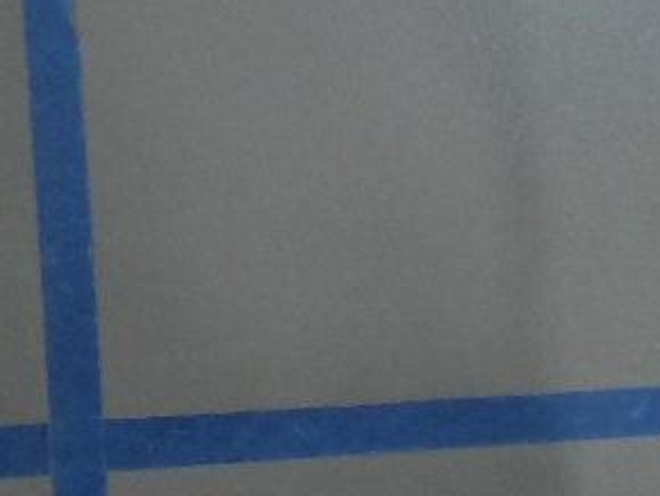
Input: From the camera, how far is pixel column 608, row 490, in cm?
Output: 20.2 cm
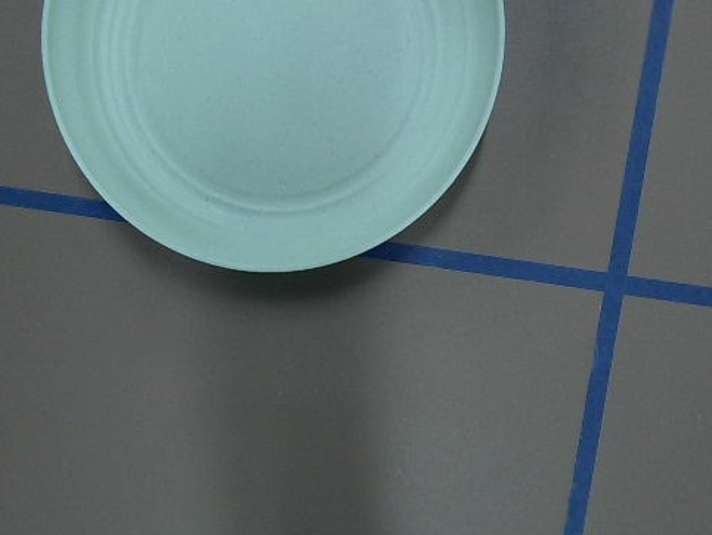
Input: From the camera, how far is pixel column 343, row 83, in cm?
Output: 35.7 cm
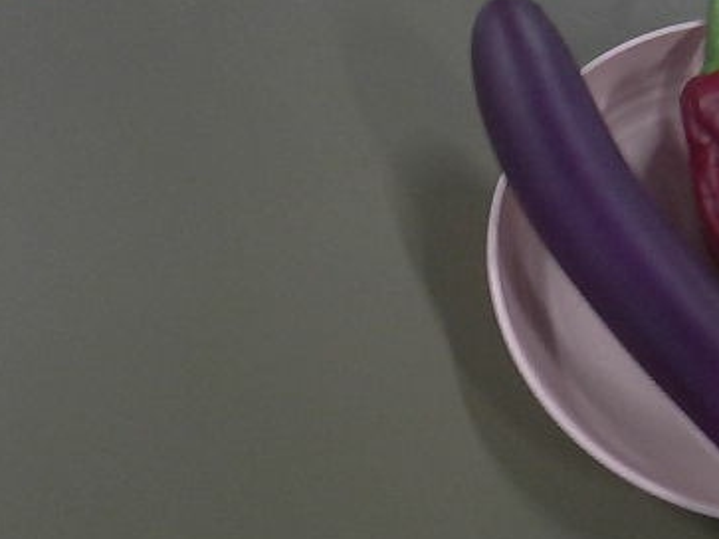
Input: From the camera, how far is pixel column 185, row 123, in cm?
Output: 41.1 cm
